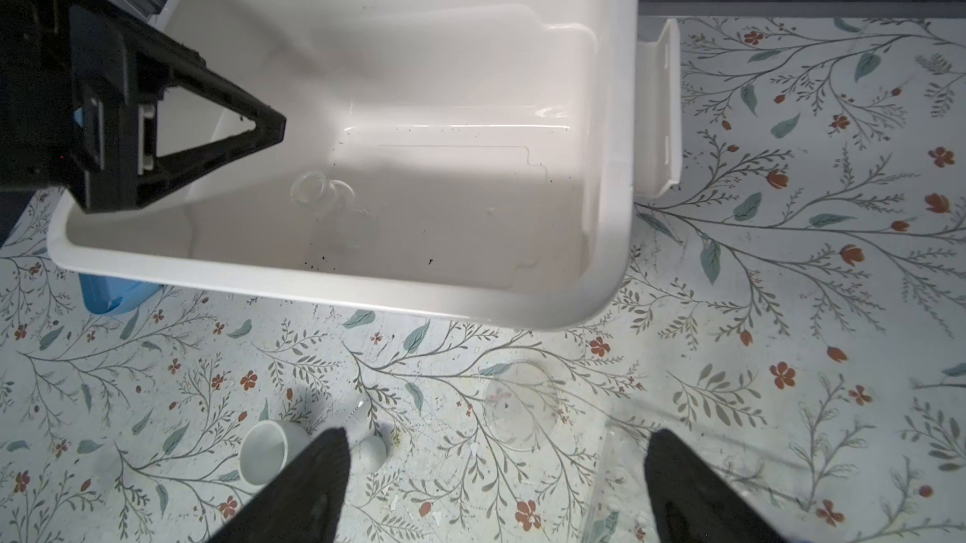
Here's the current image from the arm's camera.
**Question:** Of the two upright gridlines in a rule-of-thirds overlay, which one, right or left, is more distant from the box @ [334, 284]?
**Answer:** Right.

**Question:** Fill the blank with right or left so the sentence is correct for the camera view: 'The gripper is not to the ___ of the mortar.'
**Answer:** Left.

